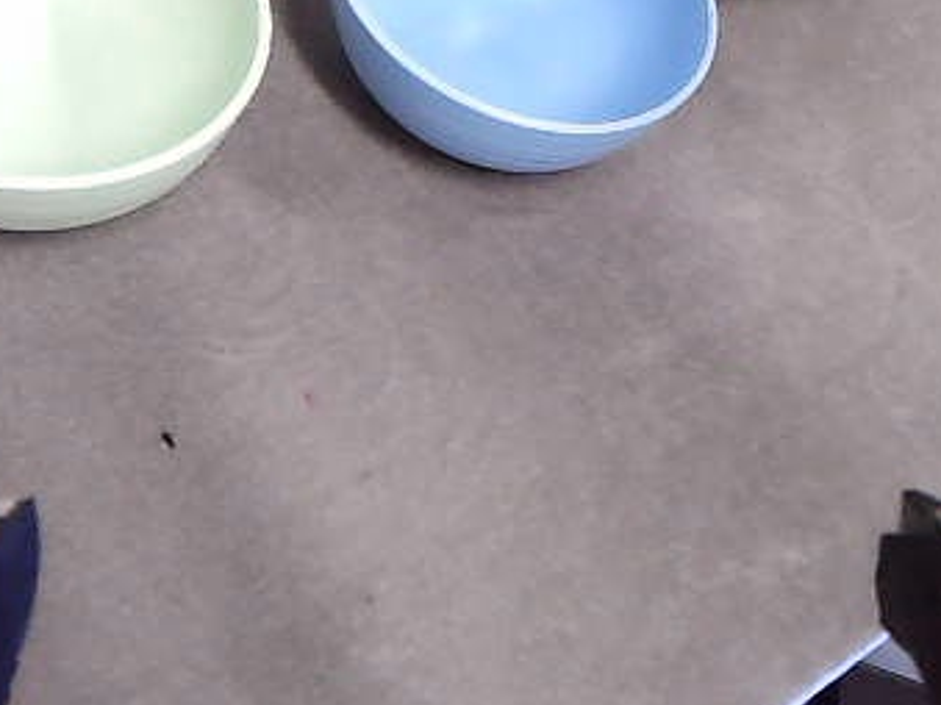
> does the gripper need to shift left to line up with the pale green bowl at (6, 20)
Yep
